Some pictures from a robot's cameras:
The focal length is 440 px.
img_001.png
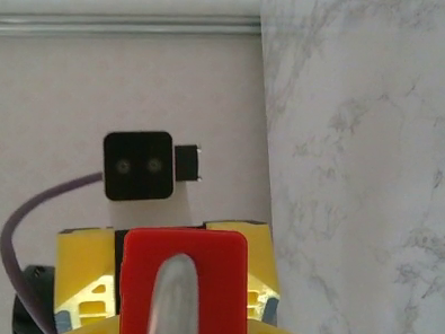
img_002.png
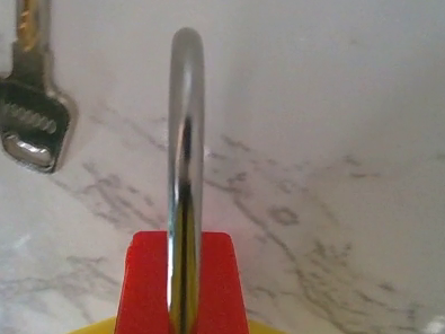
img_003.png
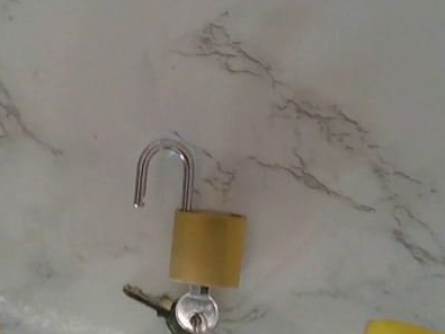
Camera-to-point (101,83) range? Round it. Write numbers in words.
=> fifteen centimetres
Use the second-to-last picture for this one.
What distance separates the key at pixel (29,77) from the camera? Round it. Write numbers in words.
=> nine centimetres
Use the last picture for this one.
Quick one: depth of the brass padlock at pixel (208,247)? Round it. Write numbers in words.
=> fifteen centimetres
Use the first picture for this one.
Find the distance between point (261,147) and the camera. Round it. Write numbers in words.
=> eighty-six centimetres
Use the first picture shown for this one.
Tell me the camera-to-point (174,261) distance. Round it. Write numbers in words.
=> seven centimetres
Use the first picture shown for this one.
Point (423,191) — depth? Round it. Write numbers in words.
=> thirty-two centimetres
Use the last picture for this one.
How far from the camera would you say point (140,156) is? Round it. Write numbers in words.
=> sixteen centimetres
